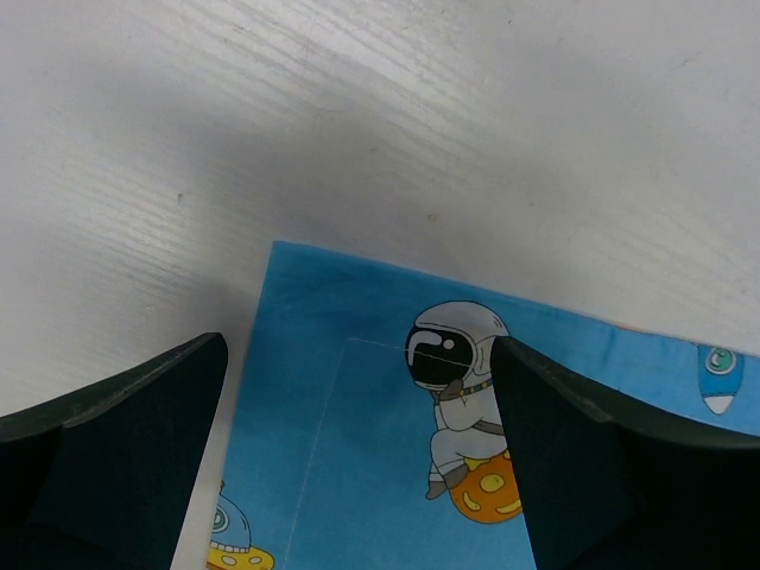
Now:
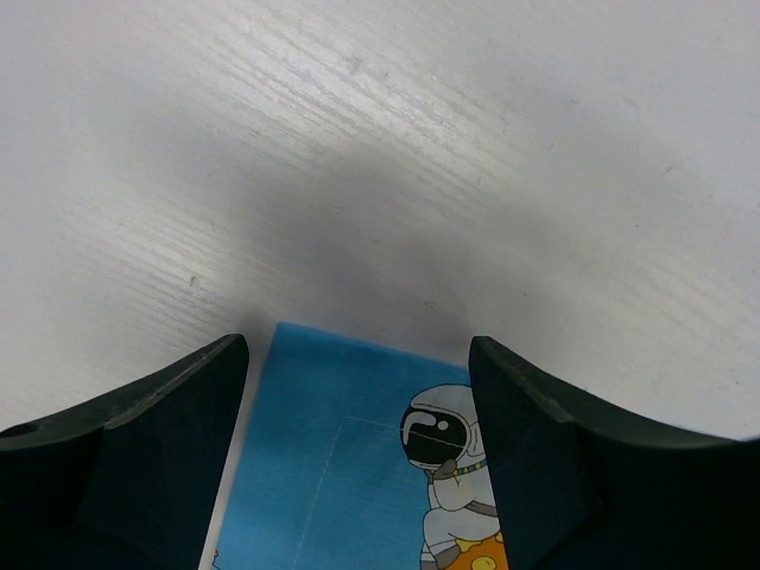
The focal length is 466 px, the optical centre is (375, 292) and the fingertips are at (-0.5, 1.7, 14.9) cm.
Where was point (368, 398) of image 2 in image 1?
[371, 317]
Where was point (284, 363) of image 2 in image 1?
[281, 284]
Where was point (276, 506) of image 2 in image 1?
[280, 434]
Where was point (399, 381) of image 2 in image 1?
[404, 299]
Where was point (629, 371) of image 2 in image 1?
[638, 282]
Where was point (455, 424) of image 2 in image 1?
[461, 342]
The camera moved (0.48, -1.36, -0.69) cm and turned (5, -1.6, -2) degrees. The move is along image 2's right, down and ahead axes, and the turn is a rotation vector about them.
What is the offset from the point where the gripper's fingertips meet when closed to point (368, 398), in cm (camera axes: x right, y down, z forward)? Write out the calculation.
Same point in image 1: (371, 317)
Lens distortion: small
With the camera's turn undone = (371, 317) rotated by (-5, 1.6, 2) degrees = (382, 358)
Disparity in y = 358 - 398 = -40 px
Pixels from centre = 358 - 292 = 66 px
Depth = (focal length * move down - pixels from centre * move ahead) / disparity = (466 * (-1.36) - 66 * (-0.69)) / (-40) = (-633.76 - (-45.54)) / (-40) = -588.22 / (-40) = 14.7 cm
Right of the camera = (x - centre x) * depth / focal length = (368 - 375) * 14.7 / 466 = -0.2 cm
Down from the camera = (y - centre y) * depth / focal length = (398 - 292) * 14.7 / 466 = 3.3 cm
Offset = (right, down, depth) - fingertips = (-0.2, 3.3, 14.7) - (-0.5, 1.7, 14.9) = (0.3, 1.6, -0.2) cm
Between the fingers? yes
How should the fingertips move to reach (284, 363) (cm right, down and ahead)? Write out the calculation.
Same point in image 1: (281, 284)
Lens distortion: small
With the camera's turn undone = (281, 284) rotated by (-5, 1.6, 2) degrees = (294, 322)
Disparity in y = 322 - 363 = -41 px
Pixels from centre = 322 - 292 = 30 px
Depth = (focal length * move down - pixels from centre * move ahead) / disparity = (466 * (-1.36) - 30 * (-0.69)) / (-41) = (-633.76 - (-20.7)) / (-41) = -613.06 / (-41) = 15.0 cm
Right of the camera = (x - centre x) * depth / focal length = (284 - 375) * 15.0 / 466 = -2.9 cm
Down from the camera = (y - centre y) * depth / focal length = (363 - 292) * 15.0 / 466 = 2.3 cm
Offset = (right, down, depth) - fingertips = (-2.9, 2.3, 15.0) - (-0.5, 1.7, 14.9) = (-2.4, 0.6, 0.1) cm
Between the fingers? maybe
